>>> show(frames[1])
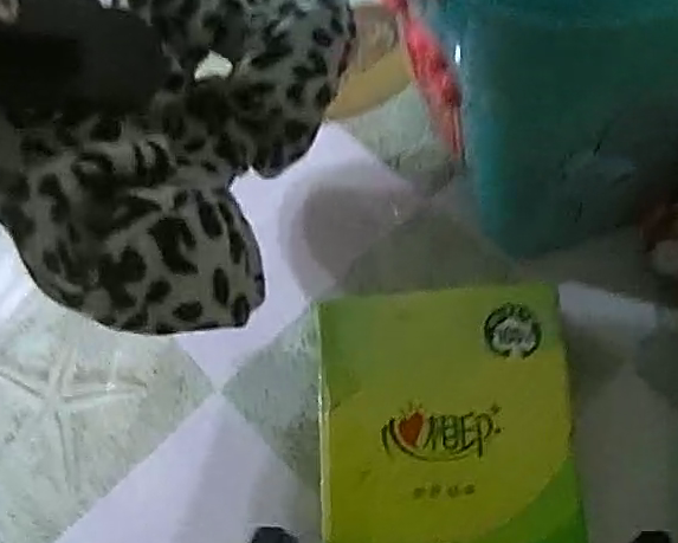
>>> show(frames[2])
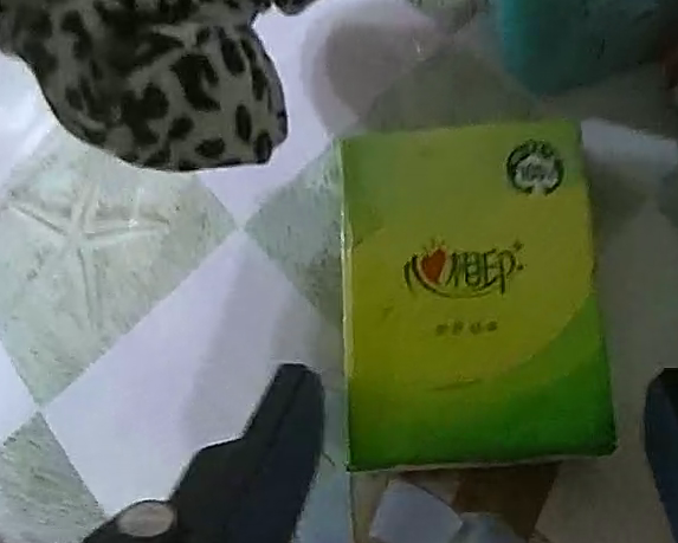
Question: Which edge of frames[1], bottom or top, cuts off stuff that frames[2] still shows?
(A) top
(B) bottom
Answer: (B) bottom

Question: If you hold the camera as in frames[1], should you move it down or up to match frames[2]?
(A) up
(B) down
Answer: (B) down

